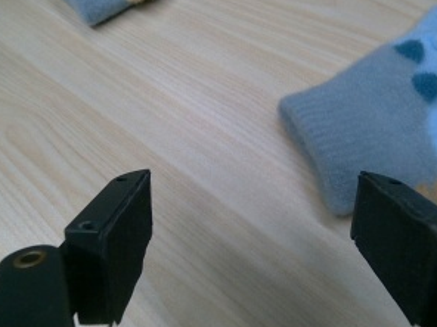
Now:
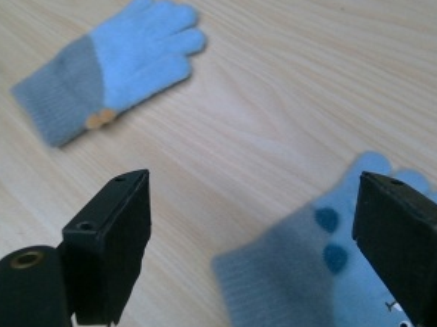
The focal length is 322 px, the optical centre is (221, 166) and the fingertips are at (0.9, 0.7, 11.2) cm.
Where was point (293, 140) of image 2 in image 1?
[351, 5]
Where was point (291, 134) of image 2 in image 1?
[349, 0]
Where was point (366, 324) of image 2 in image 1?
out of view
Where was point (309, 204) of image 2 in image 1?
[384, 44]
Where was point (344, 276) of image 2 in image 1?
out of view
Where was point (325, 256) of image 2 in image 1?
[414, 85]
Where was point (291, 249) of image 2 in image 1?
[373, 82]
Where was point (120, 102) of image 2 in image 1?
out of view
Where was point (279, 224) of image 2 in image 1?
[353, 65]
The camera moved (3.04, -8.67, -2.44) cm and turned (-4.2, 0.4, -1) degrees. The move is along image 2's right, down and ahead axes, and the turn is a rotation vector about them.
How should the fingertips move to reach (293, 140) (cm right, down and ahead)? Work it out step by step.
Same point in image 1: (351, 5)
Lens distortion: small
Without the rotation = (351, 5) rotated by (4.2, -0.4, 1) degrees = (357, -23)
Shift in y = -23 − 140 = -163 px
Pixels from centre = -23 − 166 = -189 px
Depth = (focal length × move down − pixels from centre × move ahead) / shift = (322 × (-8.67) − (-189) × (-2.44)) / (-163) = (-2791.74 − 461.16) / (-163) = -3252.9 / (-163) = 20.0 cm
Right of the camera = (x − centre x) × depth / focal length = (293 − 221) × 20.0 / 322 = 4.5 cm
Down from the camera = (y − centre y) × depth / focal length = (140 − 166) × 20.0 / 322 = -1.6 cm
From the fingertips = (right, down, depth) − fingertips = (4.5, -1.6, 20.0) − (0.9, 0.7, 11.2) = (3.6, -2.3, 8.8) cm
Is that point where the fingertips would close? no
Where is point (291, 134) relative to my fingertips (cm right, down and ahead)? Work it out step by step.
Same point in image 1: (349, 0)
Lens distortion: small
Without the rotation = (349, 0) rotated by (4.2, -0.4, 1) degrees = (355, -28)
Shift in y = -28 − 134 = -162 px
Pixels from centre = -28 − 166 = -194 px
Depth = (focal length × move down − pixels from centre × move ahead) / shift = (322 × (-8.67) − (-194) × (-2.44)) / (-162) = (-2791.74 − 473.36) / (-162) = -3265.1 / (-162) = 20.2 cm
Right of the camera = (x − centre x) × depth / focal length = (291 − 221) × 20.2 / 322 = 4.4 cm
Down from the camera = (y − centre y) × depth / focal length = (134 − 166) × 20.2 / 322 = -2.0 cm
From the fingertips = (right, down, depth) − fingertips = (4.4, -2.0, 20.2) − (0.9, 0.7, 11.2) = (3.5, -2.7, 9.0) cm
Is that point where the fingertips would close? no
